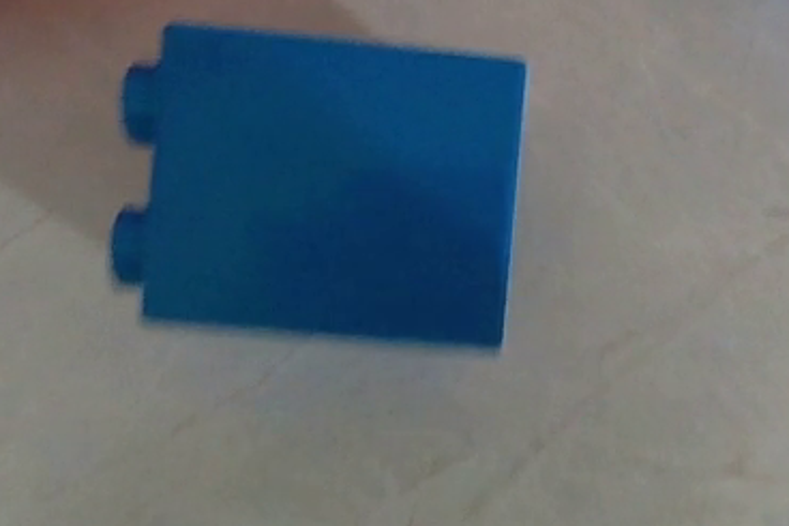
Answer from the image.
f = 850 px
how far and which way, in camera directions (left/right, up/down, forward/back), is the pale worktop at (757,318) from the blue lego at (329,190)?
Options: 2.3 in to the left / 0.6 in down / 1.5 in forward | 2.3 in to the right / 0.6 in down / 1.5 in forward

2.3 in to the right / 0.6 in down / 1.5 in forward

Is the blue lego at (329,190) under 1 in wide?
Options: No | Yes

No

